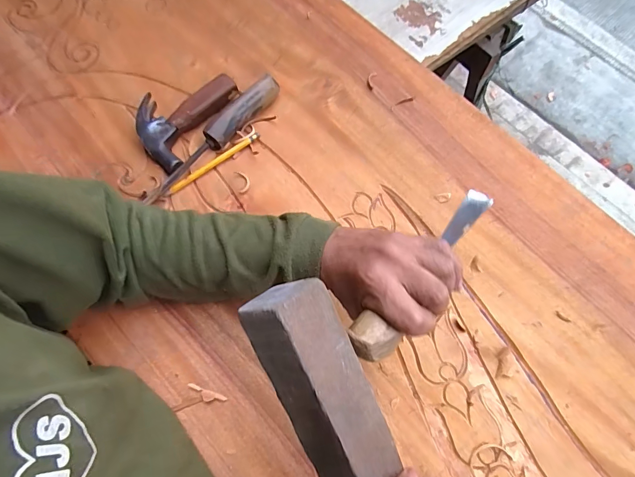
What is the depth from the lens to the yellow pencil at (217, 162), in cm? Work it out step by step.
Edges: (167, 194), (258, 133)
Real size parallel to the image plane ≈ 14.5 cm
Size in pixels = √((258 − 167)² + (194 − 133)²) = 110 px
Focal length ≈ 370 px
Depth = focal length × real size / size in pixels = 370 × 14.5 / 110 = 48.8 cm
